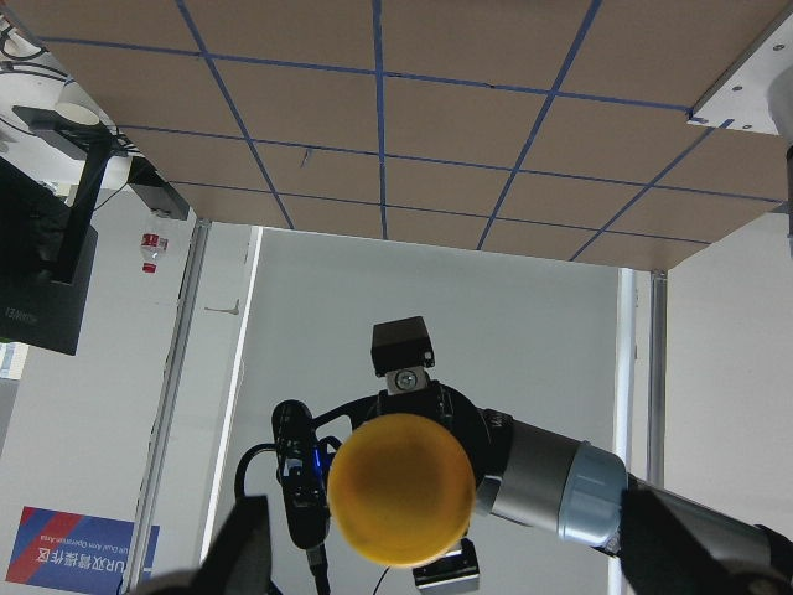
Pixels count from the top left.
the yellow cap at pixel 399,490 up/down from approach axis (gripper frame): down 1 in
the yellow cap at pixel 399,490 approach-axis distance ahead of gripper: 3 in
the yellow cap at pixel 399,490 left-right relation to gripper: left
